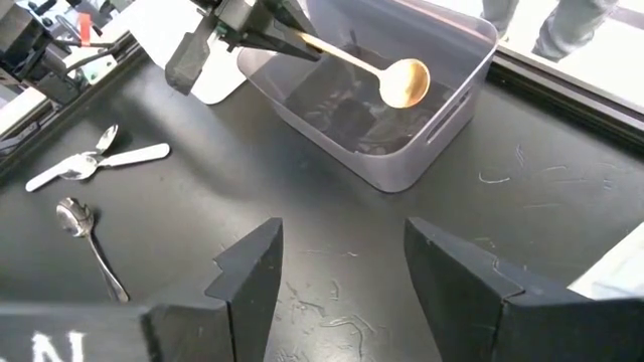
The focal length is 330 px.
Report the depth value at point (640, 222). approximately 223 mm
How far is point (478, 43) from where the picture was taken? approximately 245 mm
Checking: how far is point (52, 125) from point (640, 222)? approximately 690 mm
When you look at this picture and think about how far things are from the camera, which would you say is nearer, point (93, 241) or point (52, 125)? point (93, 241)
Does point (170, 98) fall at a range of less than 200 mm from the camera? nope
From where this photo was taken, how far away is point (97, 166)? approximately 425 mm
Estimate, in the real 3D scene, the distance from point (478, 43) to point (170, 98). approximately 383 mm
